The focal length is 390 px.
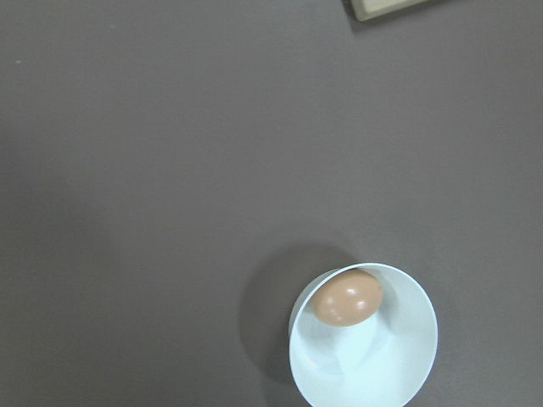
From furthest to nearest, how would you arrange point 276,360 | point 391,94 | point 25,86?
point 391,94, point 276,360, point 25,86

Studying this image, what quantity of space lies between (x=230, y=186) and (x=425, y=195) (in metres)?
0.177

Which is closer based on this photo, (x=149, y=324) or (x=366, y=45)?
(x=149, y=324)

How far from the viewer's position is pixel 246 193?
1.055 feet

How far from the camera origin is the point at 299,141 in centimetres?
33.1

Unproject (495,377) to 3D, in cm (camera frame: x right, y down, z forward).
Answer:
(21.4, 16.5, 37.6)

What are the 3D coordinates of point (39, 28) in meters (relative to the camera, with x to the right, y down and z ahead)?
(-0.170, -0.130, 0.287)

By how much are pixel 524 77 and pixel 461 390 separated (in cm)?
30.4

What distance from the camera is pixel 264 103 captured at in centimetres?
32.4

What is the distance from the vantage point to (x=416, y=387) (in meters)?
0.298

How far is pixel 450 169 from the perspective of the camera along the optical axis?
36.2 cm

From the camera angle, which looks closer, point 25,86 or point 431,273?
point 25,86

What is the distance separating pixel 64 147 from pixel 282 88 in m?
0.175

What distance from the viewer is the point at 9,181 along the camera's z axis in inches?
11.17

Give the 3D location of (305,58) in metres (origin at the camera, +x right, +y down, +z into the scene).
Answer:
(0.028, -0.124, 0.331)

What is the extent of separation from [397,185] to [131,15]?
258 millimetres

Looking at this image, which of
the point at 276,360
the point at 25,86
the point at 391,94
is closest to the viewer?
the point at 25,86

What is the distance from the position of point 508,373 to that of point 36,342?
16.37 inches

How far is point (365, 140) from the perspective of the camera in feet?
1.128

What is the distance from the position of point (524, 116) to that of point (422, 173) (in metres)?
0.124

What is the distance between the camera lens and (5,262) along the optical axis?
284mm

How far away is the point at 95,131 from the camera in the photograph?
296 millimetres

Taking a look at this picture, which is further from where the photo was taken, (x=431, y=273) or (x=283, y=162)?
(x=431, y=273)
